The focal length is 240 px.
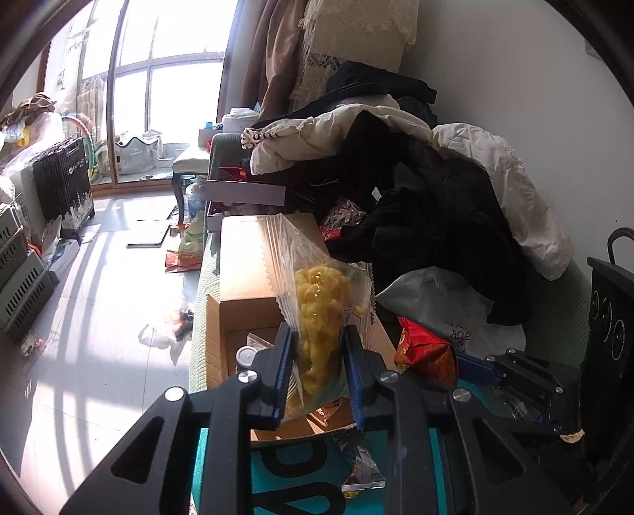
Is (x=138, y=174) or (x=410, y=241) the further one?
(x=138, y=174)

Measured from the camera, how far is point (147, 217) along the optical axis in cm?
131.4

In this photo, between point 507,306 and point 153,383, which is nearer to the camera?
point 507,306

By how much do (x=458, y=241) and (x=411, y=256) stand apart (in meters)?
0.09

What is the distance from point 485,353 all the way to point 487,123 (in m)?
0.74

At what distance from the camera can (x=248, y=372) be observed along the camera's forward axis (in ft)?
0.26

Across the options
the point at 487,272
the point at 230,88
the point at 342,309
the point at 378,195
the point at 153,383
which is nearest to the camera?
the point at 342,309

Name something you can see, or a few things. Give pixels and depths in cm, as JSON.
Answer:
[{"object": "open cardboard box", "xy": [245, 285], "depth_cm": 41.9}, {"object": "teal mat", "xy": [301, 475], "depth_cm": 26.2}, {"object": "silver snack packet", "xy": [364, 471], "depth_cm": 24.8}]

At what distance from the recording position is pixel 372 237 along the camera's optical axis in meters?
0.45

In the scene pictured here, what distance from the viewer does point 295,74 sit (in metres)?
0.89

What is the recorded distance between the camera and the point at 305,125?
1.737 ft

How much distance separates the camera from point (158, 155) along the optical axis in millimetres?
1906

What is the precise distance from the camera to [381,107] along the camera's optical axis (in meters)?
0.48

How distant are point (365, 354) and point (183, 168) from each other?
4.276 feet

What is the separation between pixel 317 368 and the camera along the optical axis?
9.5 centimetres

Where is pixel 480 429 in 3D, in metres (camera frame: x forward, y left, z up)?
(0.049, -0.050, -0.049)

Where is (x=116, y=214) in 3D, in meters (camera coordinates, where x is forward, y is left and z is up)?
(1.282, 1.443, 0.383)

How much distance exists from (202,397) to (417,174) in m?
0.49
